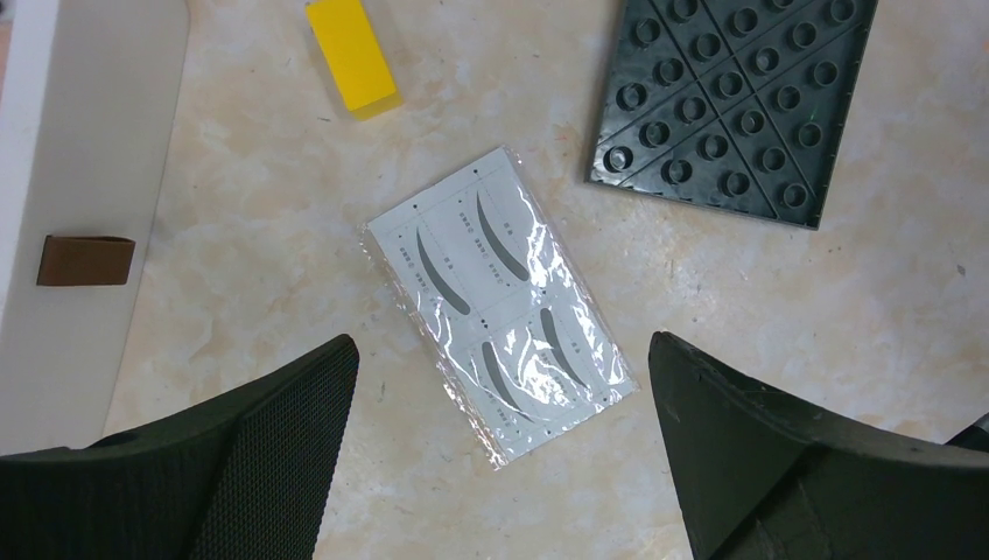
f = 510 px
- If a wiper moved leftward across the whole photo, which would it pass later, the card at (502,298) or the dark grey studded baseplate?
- The card.
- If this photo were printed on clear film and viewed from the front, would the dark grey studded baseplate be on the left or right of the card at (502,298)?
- Right.
